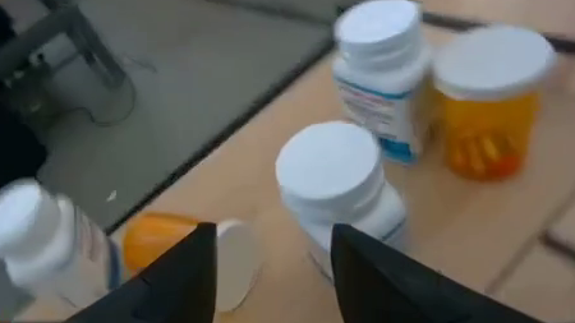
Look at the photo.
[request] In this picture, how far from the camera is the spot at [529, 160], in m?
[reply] 0.229 meters
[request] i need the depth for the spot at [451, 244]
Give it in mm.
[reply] 209 millimeters
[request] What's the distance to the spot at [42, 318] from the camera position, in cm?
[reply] 25.0 centimeters
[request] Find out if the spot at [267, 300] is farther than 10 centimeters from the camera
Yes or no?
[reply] yes
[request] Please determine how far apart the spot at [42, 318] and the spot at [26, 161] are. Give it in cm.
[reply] 225.8 centimeters
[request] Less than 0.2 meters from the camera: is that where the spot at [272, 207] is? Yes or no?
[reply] no
